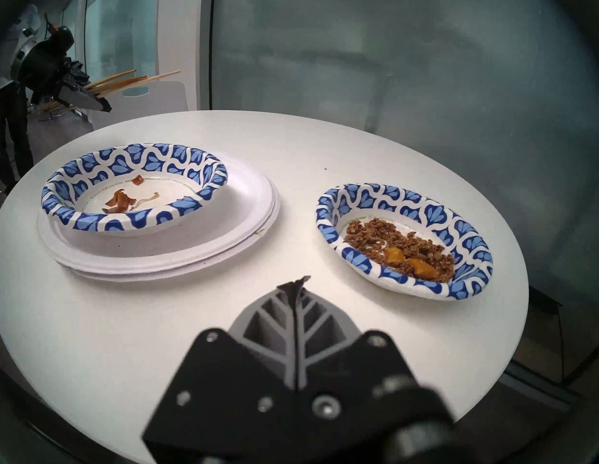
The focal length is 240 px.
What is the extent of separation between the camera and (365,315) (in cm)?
18.9

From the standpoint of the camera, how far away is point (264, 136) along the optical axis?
54.6 cm

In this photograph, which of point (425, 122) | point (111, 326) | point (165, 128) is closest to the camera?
point (111, 326)

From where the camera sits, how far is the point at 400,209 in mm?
298

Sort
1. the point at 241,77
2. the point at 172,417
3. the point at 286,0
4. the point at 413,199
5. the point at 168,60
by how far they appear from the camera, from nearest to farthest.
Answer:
1. the point at 172,417
2. the point at 413,199
3. the point at 286,0
4. the point at 241,77
5. the point at 168,60

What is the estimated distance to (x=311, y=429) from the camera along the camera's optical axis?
4.5 centimetres

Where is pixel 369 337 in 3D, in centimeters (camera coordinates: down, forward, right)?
(3.5, 7.7, 2.3)

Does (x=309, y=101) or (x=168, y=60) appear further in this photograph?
(x=168, y=60)

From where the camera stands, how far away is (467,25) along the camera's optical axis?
1.612ft

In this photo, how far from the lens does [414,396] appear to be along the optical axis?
52 millimetres

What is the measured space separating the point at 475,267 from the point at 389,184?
9.85 inches

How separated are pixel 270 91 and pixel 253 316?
1113 millimetres

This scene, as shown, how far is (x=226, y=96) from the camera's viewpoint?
114.6 cm

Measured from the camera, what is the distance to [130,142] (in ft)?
1.41

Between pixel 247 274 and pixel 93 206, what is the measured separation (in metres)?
0.18

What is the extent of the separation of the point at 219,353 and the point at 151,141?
0.52m

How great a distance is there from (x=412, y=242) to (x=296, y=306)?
198 mm

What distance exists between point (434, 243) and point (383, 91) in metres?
0.67

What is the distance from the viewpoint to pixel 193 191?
0.882ft

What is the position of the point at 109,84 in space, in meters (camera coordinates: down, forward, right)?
(-0.229, 0.294, -0.296)

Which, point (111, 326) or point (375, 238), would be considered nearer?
point (111, 326)

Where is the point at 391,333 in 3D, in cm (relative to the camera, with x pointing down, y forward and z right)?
(7.9, 17.9, 7.2)

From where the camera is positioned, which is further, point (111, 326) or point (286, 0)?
point (286, 0)
